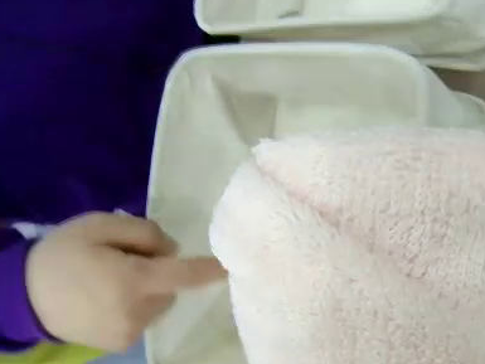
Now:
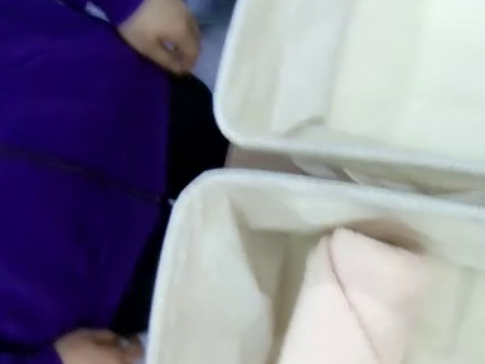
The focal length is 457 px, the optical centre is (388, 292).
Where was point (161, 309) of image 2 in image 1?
[160, 149]
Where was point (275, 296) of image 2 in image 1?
hidden
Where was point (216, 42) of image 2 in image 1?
out of view
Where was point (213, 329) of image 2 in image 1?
[205, 168]
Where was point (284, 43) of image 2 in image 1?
out of view
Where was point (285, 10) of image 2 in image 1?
out of view
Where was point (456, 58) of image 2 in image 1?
out of view
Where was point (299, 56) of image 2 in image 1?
out of view
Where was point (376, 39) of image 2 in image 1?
out of view
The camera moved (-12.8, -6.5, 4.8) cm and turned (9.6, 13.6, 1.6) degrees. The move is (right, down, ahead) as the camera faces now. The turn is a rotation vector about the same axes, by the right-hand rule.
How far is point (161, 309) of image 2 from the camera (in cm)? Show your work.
Same point in image 1: (160, 149)
Lens distortion: too large to triangulate
Estimated depth ≈ 23.0 cm
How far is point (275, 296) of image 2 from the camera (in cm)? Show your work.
Same point in image 1: hidden, so can't triangulate
Estimated depth ≈ 32.9 cm
